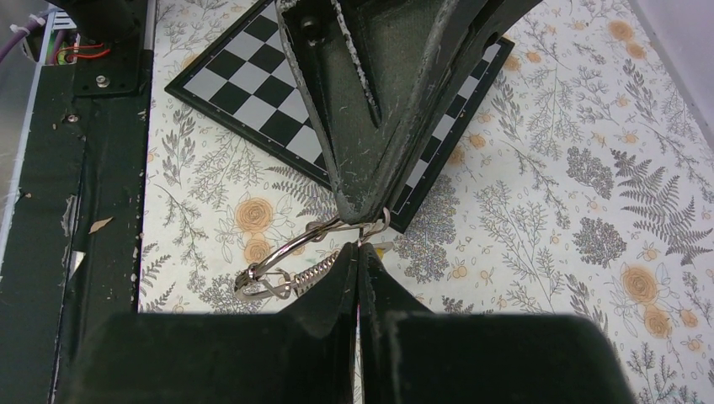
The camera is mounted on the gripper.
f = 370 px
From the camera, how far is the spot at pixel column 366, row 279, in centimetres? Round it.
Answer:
~10 cm.
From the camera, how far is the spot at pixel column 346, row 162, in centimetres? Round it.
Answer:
~13 cm.
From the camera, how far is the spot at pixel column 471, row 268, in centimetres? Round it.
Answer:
~39 cm.
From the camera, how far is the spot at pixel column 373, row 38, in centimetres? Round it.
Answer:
~13 cm.
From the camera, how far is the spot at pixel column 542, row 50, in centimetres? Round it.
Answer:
~51 cm.
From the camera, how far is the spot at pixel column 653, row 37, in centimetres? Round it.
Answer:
~55 cm.
